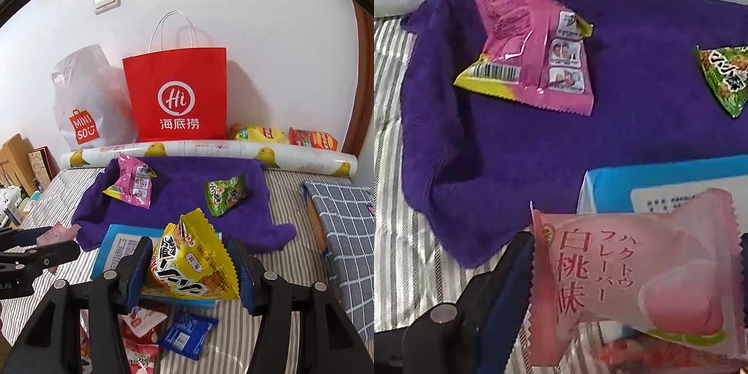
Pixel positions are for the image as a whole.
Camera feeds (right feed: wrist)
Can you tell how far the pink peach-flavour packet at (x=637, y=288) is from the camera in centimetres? approximately 11 cm
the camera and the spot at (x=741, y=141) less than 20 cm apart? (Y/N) N
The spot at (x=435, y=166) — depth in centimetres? approximately 21 cm
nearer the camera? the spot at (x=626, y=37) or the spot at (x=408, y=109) the spot at (x=408, y=109)
